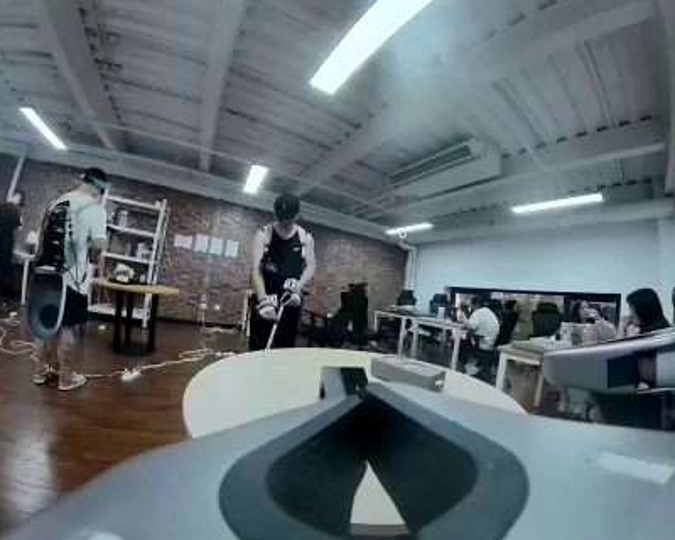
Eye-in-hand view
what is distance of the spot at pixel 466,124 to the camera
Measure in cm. 227.8 cm
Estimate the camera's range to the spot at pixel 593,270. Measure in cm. 307.8 cm
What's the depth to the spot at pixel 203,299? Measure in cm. 443.2 cm
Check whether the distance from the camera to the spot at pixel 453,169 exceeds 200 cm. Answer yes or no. Yes
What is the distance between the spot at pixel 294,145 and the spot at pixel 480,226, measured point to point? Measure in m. 3.701 m
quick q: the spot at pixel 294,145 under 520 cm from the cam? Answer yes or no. Yes
